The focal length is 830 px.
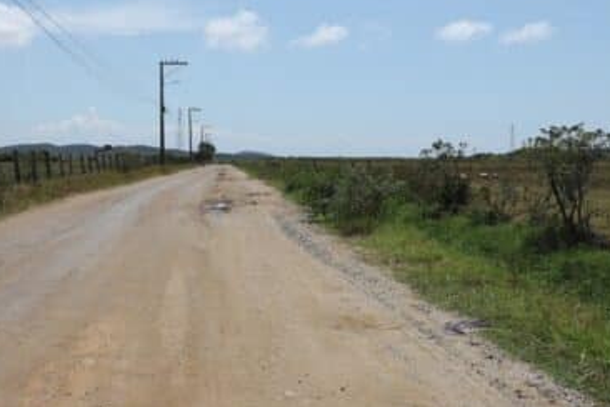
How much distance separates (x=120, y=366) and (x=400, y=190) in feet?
50.1

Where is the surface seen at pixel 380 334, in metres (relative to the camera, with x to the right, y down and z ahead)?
(0.75, 1.32, 8.68)

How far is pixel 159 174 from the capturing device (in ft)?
214

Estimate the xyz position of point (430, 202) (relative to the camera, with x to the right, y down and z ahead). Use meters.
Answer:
(2.88, -0.04, 19.84)

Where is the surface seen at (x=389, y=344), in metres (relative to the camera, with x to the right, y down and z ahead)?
(0.79, 1.34, 8.25)

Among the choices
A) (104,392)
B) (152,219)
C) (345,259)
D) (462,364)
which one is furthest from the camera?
(152,219)

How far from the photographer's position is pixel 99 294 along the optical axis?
33.0 feet

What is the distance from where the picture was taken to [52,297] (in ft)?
32.0

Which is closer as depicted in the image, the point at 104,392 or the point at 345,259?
the point at 104,392

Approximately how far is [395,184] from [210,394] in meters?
15.9

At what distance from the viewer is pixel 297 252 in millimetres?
15162

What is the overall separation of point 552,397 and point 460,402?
30.9 inches

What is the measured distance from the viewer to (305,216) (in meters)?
23.5

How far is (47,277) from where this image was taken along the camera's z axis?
1116 centimetres

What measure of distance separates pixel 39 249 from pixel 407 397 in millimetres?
9315

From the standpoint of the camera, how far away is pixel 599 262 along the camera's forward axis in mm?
11704

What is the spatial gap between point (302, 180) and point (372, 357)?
2754cm

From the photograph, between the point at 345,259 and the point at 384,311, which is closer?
the point at 384,311

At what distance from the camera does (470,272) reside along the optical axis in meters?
12.5

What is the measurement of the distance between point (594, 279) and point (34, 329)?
7.11m

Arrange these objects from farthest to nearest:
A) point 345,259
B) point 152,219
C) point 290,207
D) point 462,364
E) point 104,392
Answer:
point 290,207 > point 152,219 > point 345,259 > point 462,364 > point 104,392

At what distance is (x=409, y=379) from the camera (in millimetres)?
7023

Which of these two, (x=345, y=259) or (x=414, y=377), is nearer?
(x=414, y=377)
